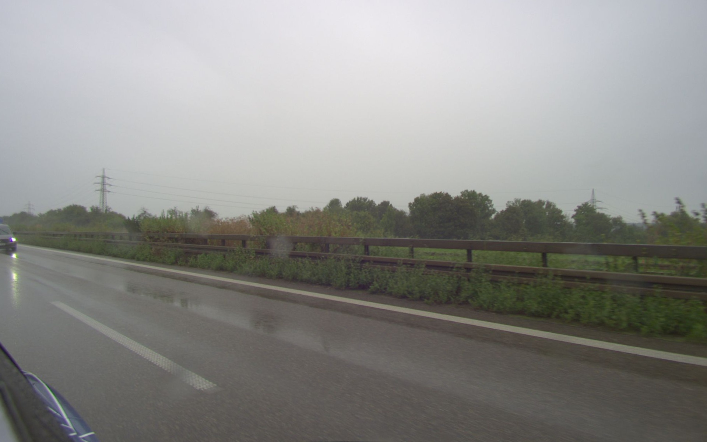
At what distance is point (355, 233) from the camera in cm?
1054

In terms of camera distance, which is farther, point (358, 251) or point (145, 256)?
point (145, 256)

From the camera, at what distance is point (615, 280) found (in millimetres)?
5530

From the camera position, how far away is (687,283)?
4.99m

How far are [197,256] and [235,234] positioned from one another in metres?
1.81

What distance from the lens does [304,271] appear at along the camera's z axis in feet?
31.5

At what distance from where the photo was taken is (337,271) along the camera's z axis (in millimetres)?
8863

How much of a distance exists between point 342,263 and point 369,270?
666 millimetres

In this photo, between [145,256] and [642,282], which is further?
[145,256]

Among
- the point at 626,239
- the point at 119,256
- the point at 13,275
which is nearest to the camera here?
the point at 626,239

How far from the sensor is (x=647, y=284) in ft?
17.5

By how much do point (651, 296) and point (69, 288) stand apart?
38.8 ft

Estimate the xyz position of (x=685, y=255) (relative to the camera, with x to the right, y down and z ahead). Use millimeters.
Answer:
(4747, 489, 5176)

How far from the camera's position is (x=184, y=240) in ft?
51.4

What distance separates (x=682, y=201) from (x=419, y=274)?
4203mm

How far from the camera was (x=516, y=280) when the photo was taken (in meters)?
6.36

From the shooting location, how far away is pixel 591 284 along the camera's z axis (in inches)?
221

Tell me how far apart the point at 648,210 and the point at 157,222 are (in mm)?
17852

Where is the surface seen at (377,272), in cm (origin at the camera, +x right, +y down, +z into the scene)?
(67, 115, 822)

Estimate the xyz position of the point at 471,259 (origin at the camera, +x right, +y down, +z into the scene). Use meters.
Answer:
(2.55, 0.79, 7.58)

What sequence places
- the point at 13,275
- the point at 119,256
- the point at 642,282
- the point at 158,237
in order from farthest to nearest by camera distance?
the point at 119,256 → the point at 158,237 → the point at 13,275 → the point at 642,282

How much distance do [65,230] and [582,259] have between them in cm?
3508

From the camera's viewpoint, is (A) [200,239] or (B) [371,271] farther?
(A) [200,239]
